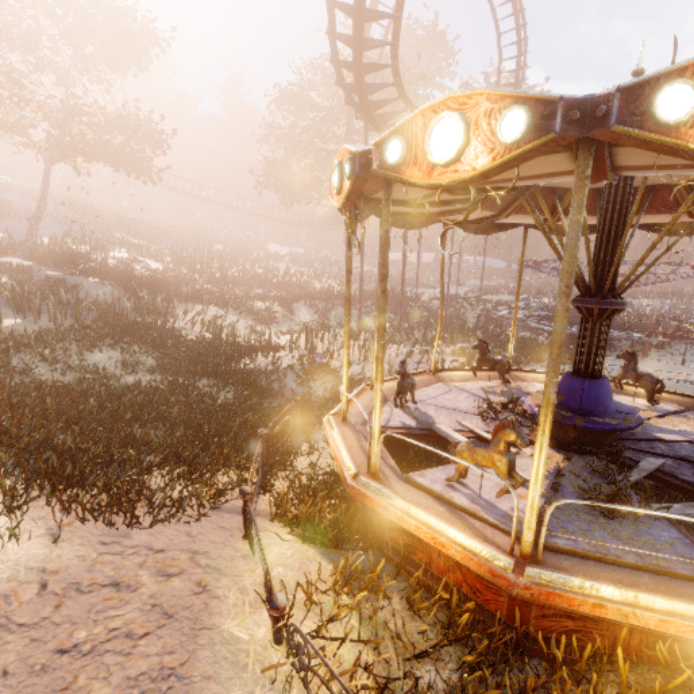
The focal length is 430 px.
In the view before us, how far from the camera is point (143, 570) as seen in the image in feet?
14.7

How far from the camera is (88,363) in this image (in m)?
11.0

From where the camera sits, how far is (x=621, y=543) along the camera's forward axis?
413cm

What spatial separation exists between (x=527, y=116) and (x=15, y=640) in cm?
554

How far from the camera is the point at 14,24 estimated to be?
967 inches

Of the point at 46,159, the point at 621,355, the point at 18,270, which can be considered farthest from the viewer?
the point at 46,159

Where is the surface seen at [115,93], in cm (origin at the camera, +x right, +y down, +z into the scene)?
(-3725, -4049, 7210)

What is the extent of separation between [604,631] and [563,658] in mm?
455

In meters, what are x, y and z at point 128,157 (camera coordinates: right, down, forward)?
(-13.45, -11.61, 27.41)

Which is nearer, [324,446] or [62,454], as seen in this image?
[62,454]

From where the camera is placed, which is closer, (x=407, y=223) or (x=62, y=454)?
(x=62, y=454)

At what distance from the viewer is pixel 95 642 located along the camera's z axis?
3.40 m

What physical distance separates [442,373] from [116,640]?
8138 millimetres

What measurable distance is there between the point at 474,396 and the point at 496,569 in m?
5.35

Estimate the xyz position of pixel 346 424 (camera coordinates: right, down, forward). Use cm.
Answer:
(-1, 126, 682)

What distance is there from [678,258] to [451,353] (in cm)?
5527

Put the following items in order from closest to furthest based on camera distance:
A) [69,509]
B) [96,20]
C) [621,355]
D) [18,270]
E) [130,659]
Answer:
[130,659] → [69,509] → [621,355] → [18,270] → [96,20]

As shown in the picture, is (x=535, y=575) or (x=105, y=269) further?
(x=105, y=269)

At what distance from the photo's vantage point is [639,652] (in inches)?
145

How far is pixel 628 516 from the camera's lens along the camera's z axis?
4627 mm

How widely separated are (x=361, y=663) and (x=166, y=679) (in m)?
1.71

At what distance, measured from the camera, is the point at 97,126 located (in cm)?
2578

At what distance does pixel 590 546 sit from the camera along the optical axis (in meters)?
4.05
